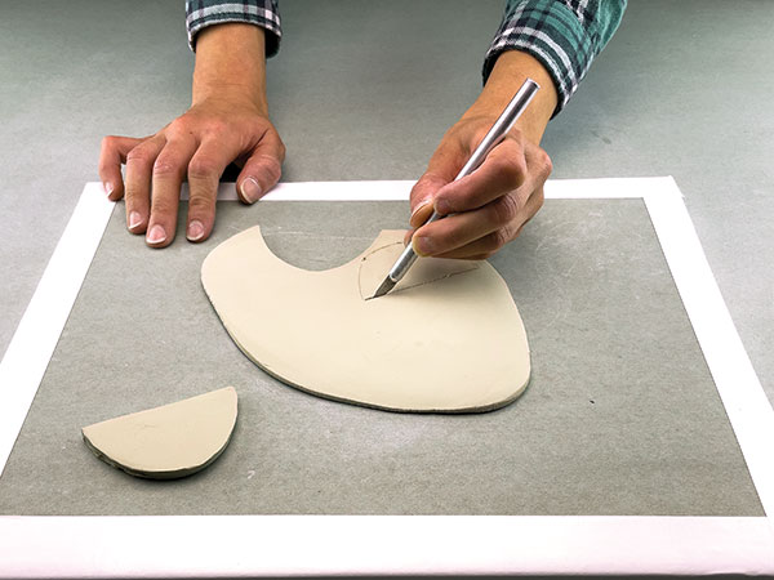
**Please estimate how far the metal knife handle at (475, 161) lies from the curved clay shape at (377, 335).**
approx 10.8 centimetres

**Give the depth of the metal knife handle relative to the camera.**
Around 62.8 centimetres.

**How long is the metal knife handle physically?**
It measures roughly 12.9 centimetres.

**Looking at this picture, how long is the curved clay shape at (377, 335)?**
About 17.9 centimetres.

